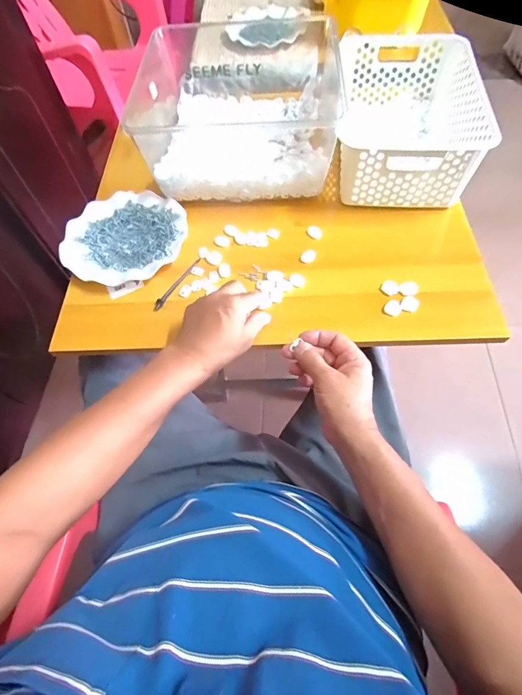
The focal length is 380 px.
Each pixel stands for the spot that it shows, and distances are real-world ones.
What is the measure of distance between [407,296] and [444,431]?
72.1cm

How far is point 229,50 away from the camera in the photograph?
33.98 inches

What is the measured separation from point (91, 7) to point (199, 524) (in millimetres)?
1895

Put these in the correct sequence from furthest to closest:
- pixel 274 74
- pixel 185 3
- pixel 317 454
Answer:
1. pixel 185 3
2. pixel 274 74
3. pixel 317 454

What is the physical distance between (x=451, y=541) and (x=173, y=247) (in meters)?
0.483

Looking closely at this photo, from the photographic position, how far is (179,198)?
0.609 m

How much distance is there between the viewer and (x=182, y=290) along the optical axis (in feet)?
1.772

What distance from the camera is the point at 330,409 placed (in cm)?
38.2

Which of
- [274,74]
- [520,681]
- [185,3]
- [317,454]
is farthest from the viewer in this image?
[185,3]

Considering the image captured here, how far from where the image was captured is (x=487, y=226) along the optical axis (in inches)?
52.32

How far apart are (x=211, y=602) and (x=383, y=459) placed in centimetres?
19.0

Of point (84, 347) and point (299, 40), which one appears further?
point (299, 40)

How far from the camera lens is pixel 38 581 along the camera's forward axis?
369 mm

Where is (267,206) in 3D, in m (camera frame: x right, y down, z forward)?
(0.011, -0.230, 0.617)

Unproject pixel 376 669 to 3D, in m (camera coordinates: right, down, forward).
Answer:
(0.069, 0.191, 0.224)

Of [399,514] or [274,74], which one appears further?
[274,74]

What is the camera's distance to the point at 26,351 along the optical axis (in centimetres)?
89.5

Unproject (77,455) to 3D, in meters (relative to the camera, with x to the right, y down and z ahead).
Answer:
(-0.171, 0.100, 0.352)

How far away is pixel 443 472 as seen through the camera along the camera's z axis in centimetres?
105.1

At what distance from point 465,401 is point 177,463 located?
2.898 feet

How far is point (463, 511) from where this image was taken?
0.965 m

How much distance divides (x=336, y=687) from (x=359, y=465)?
0.184 metres

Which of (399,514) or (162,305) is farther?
(162,305)
